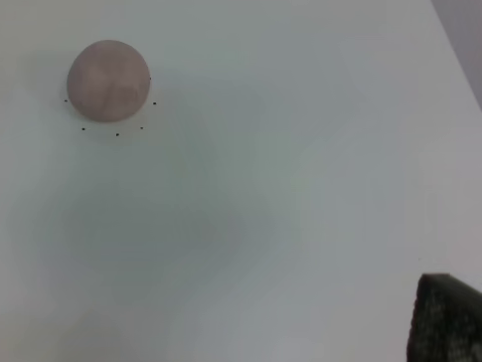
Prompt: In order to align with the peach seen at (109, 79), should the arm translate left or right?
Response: Left, I think.

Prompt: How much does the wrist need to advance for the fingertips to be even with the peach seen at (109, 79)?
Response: Close to 0.344 meters.

